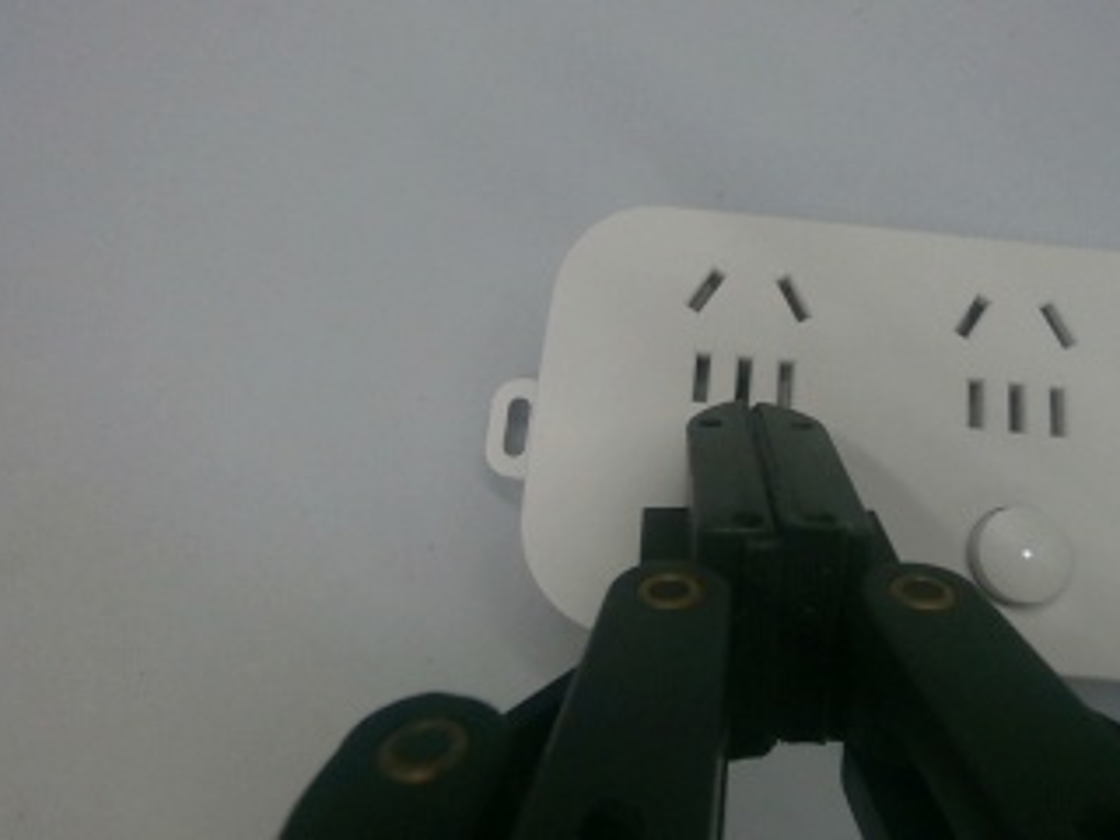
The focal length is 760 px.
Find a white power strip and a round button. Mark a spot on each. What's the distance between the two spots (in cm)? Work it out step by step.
White power strip: at (1114, 418), depth ≈ 11.6 cm
Round button: at (1023, 554), depth ≈ 10.9 cm
Difference across the image ≈ 2.6 cm
Depth difference = 11.6 - 10.9 = 0.7 cm
Distance = √(difference across the image² + depth difference²) = √(2.6² + 0.7²) = 2.7 cm
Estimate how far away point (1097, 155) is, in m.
0.164
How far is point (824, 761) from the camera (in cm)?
12.5
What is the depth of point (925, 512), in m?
0.111
